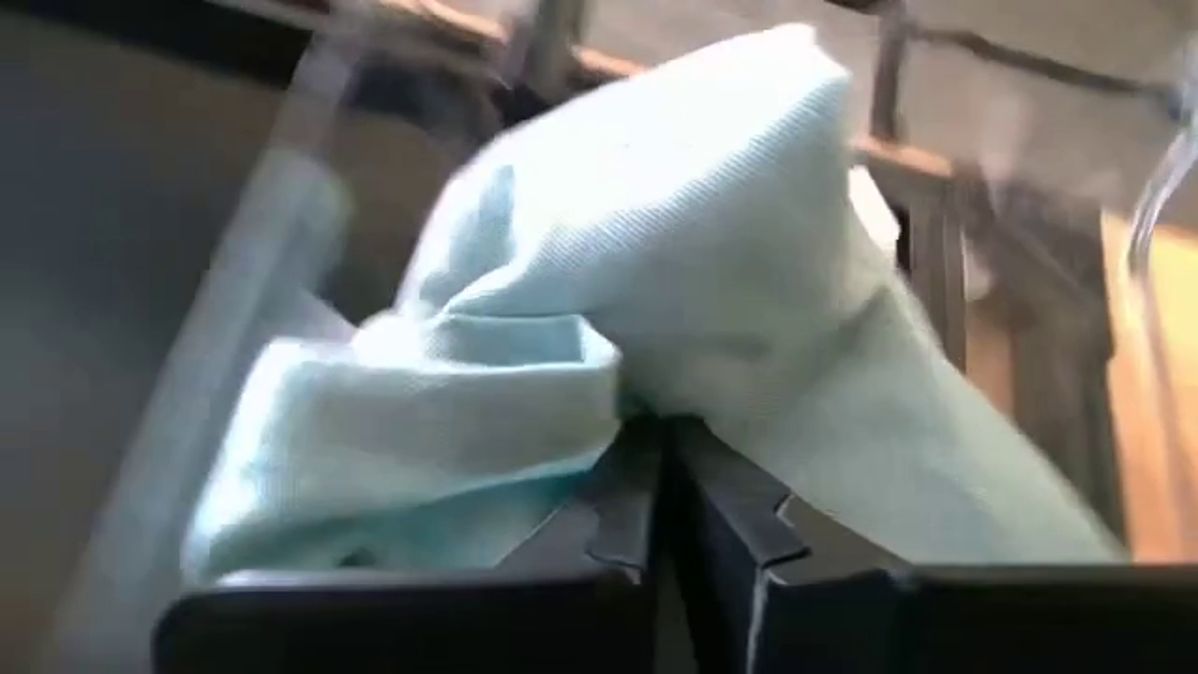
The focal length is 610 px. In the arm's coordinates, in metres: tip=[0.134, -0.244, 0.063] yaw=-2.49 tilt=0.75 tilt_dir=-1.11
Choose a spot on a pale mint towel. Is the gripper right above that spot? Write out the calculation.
Pale mint towel: at (618, 382)
Spot straight below the gripper: (604, 492)
Gap right in the picture ≈ -0.012 m, ignoring height (the point only appears right of the landing spot because of the viewpoint)
Gap up in the picture ≈ 0.007 m
Picture right, in the arm's axes = (cos(yaw), sin(yaw)) = (cos(-2.49), sin(-2.49)) = (-0.795, -0.606)
Picture up, in the arm's axes = (-sin(yaw), cos(yaw)) = (0.606, -0.795)
Move = gap right × picture right + gap up × picture up = -0.012 × (-0.795, -0.606) + 0.007 × (0.606, -0.795) = (0.014, 0.002) m
New position = tip + move = (0.134, -0.244) + (0.014, 0.002) = (0.148, -0.242) m
Length of the move = √(0.014² + 0.002²) = 0.014 m
Lined up (within 0.02 m)? 0.014 < 0.02, so yes
